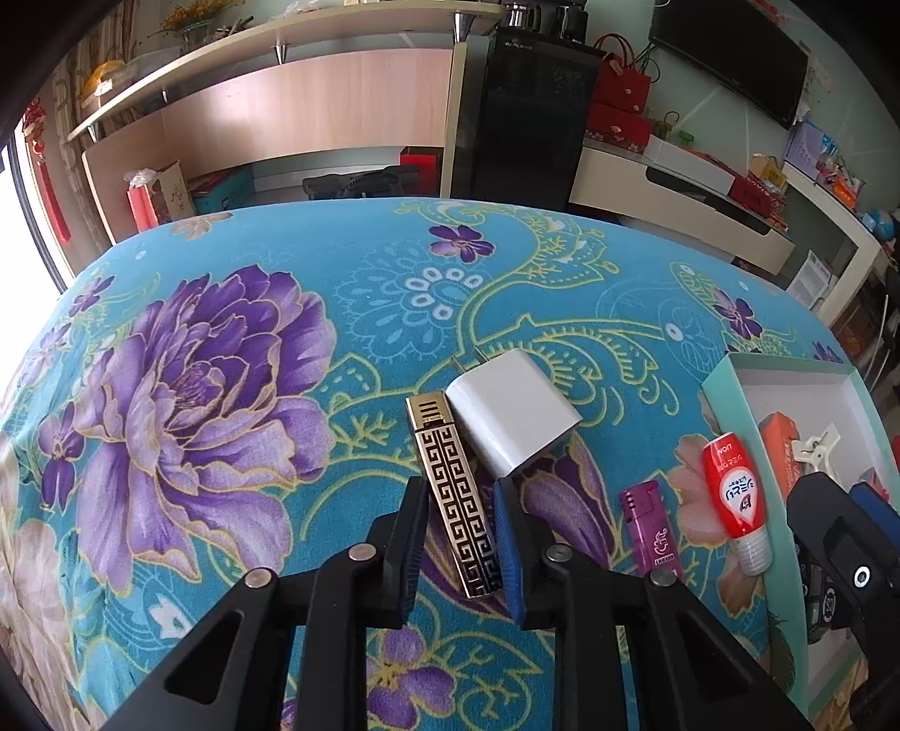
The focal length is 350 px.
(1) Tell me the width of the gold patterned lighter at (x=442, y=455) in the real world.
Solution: 0.6 inches
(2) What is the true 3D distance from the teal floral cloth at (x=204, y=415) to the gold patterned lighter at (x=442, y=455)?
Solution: 4.7 inches
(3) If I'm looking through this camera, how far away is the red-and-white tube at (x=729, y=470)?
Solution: 5.0 inches
